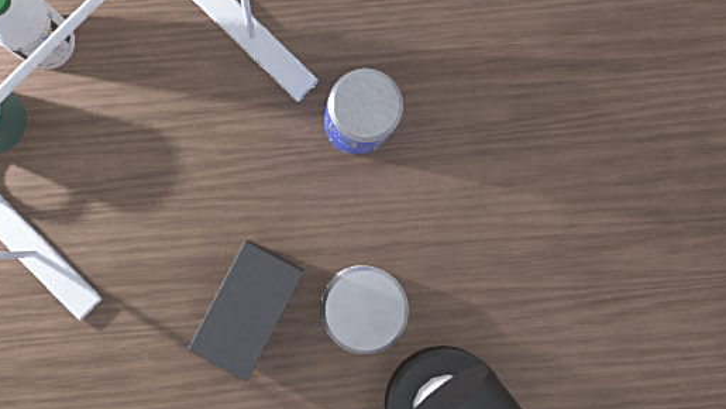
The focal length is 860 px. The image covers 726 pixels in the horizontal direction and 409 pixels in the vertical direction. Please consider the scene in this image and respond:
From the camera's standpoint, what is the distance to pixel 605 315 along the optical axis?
890mm

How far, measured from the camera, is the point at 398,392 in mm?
836

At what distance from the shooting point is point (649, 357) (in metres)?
0.892

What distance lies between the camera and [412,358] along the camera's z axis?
84.8 centimetres

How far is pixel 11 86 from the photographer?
463 millimetres

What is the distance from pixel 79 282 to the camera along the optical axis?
83.7 cm

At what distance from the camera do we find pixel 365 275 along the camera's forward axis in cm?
83.8

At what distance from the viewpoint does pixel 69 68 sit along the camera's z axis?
0.857m

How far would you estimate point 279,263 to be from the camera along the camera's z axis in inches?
30.30
